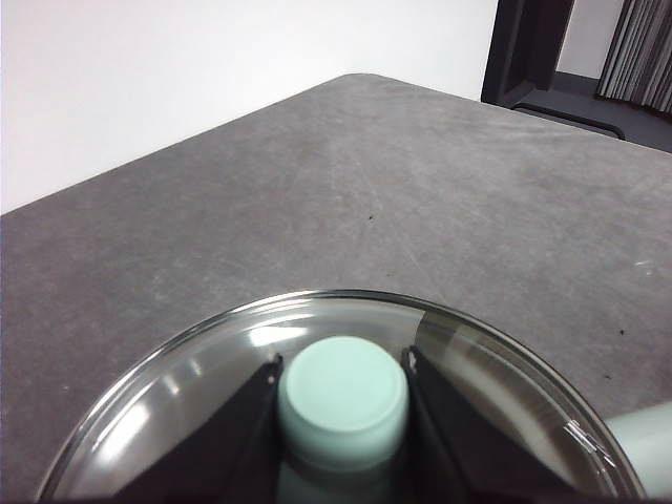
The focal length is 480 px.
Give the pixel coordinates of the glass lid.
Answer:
(189, 387)

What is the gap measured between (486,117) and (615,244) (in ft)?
1.000

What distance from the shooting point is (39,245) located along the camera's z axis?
0.444 metres

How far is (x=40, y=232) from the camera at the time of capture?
0.460m

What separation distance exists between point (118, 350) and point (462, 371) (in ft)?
0.897

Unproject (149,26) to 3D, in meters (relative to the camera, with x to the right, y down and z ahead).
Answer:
(-0.212, -0.247, 0.523)

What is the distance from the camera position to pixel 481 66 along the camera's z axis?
49.47 inches

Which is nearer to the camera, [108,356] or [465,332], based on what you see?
[465,332]

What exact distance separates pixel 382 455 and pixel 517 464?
36 mm

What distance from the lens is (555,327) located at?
380 millimetres

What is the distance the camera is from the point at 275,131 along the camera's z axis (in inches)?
25.38

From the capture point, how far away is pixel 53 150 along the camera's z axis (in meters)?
0.497

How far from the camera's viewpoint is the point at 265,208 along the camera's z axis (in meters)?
0.501

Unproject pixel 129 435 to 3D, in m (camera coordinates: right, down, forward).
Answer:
(-0.069, 0.059, 0.154)

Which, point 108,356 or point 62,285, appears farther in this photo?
point 62,285

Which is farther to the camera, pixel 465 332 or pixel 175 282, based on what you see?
pixel 175 282

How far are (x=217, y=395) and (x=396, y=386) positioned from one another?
8.9 cm

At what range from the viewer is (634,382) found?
0.339 meters
